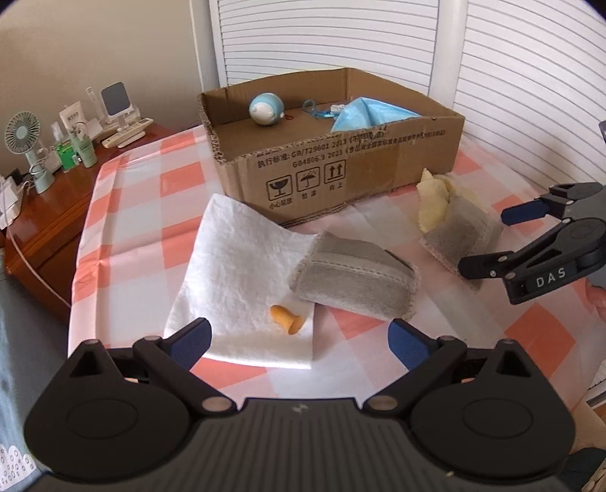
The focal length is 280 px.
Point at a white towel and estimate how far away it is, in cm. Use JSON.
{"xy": [242, 262], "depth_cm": 19.4}
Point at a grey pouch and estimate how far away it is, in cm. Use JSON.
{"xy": [352, 275], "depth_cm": 18.2}
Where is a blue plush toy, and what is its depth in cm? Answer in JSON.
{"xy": [266, 108], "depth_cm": 33.0}
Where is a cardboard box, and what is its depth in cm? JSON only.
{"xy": [295, 171], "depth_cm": 20.5}
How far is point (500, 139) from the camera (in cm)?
37.7
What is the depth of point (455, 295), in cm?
19.0
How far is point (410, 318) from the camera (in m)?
0.180
